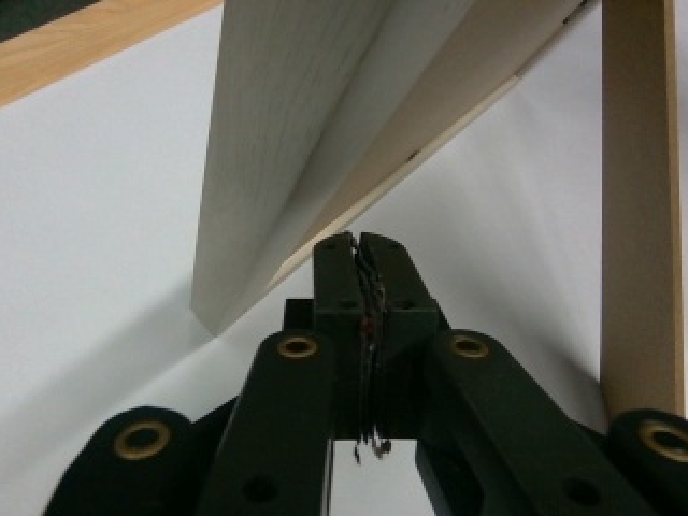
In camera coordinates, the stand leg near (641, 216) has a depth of 0.158 metres.
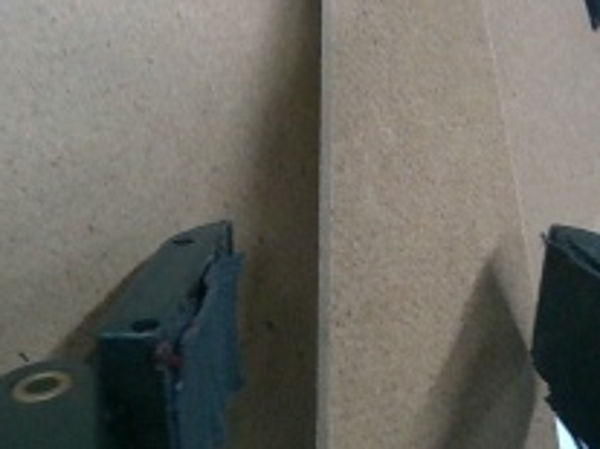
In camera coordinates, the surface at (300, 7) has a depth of 0.130 metres.
